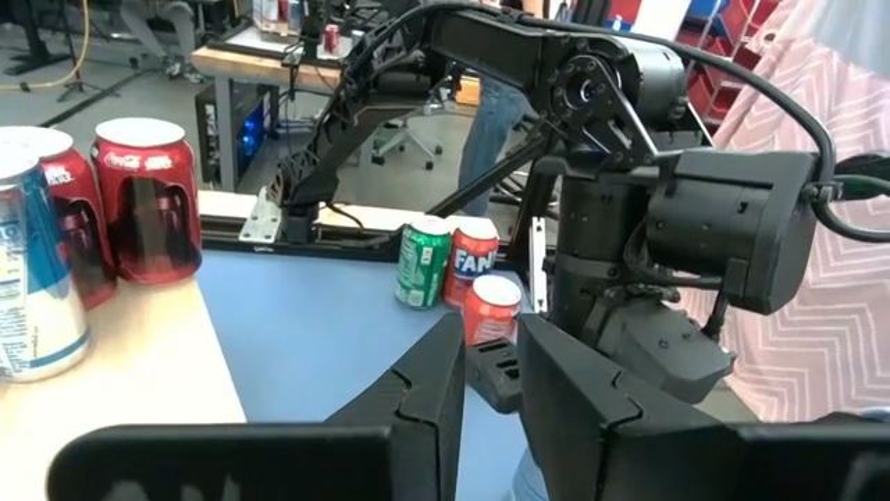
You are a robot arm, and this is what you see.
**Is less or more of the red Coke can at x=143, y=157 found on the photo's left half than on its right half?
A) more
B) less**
A)

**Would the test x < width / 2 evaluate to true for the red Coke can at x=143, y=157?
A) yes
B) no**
A)

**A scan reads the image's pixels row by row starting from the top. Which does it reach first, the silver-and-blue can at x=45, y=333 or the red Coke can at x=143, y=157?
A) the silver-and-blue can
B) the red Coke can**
B)

